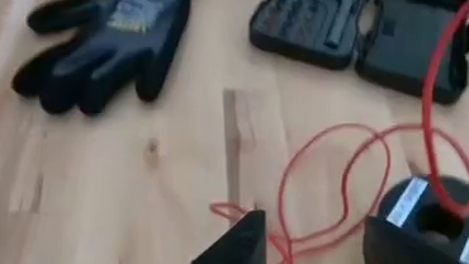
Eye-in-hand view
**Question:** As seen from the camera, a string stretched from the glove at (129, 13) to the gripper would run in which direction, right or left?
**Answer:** right

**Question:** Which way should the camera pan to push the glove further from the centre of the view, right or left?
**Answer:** right

